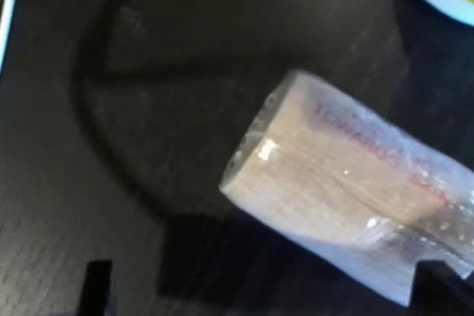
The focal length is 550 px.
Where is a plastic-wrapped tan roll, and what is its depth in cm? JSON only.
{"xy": [358, 193], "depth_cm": 16.8}
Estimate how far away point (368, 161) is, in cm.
16.8
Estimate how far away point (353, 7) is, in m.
0.211
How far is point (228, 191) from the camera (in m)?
0.187
